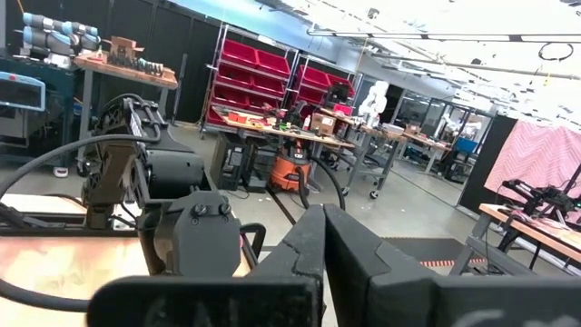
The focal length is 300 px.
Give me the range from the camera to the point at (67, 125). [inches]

90.7

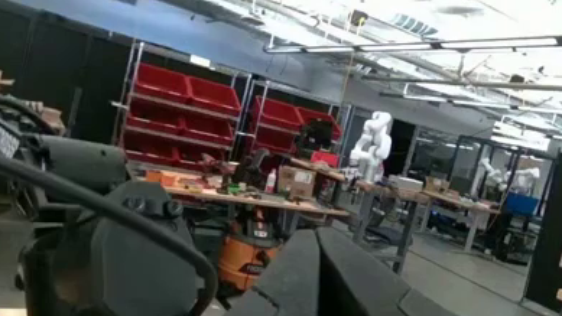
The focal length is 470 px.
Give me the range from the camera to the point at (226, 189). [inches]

129.7

